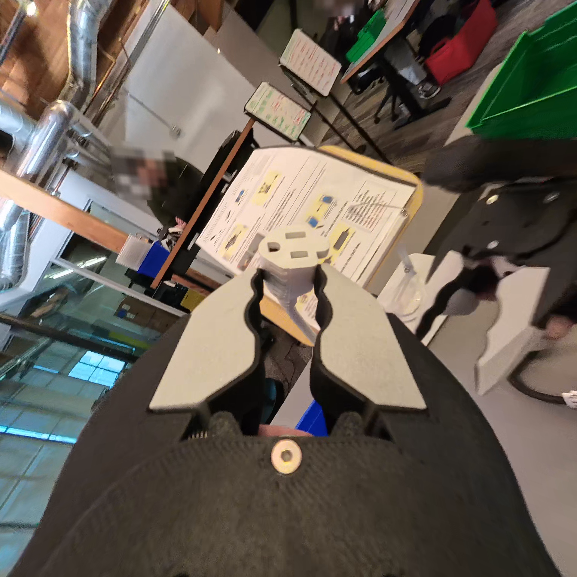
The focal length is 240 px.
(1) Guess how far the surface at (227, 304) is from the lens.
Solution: 9.6 cm.
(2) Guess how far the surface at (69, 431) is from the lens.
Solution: 492.6 cm.
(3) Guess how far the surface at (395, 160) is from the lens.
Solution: 224.6 cm.
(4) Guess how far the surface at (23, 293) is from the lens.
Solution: 302.3 cm.
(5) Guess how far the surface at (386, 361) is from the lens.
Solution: 7.3 cm.
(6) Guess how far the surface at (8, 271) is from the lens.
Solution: 265.6 cm.
